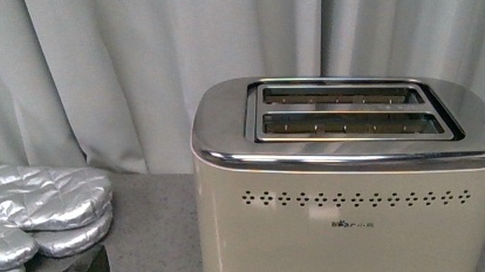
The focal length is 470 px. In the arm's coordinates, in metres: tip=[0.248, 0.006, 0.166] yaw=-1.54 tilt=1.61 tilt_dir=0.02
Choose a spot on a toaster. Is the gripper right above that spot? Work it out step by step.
Toaster: at (348, 205)
Where the gripper would land: below the image
Gap right in the image ≈ 0.057 m
Gap up in the image ≈ 0.207 m
Image right, in the arm's axes = (cos(yaw), sin(yaw)) = (cos(-1.54), sin(-1.54)) = (0.031, -1.000)
Image up, in the arm's axes = (-sin(yaw), cos(yaw)) = (1.000, 0.031)
Move = gap right * image right + gap up * image up = 0.057 * (0.031, -1.000) + 0.207 * (1.000, 0.031) = (0.209, -0.051) m
New position = tip + move = (0.248, 0.006) + (0.209, -0.051) = (0.457, -0.045) m
Distance to move = sqrt(0.209^2 + (-0.051)^2) = 0.215 m
Lined up (within 0.02 m)? 0.215 >= 0.02, so no
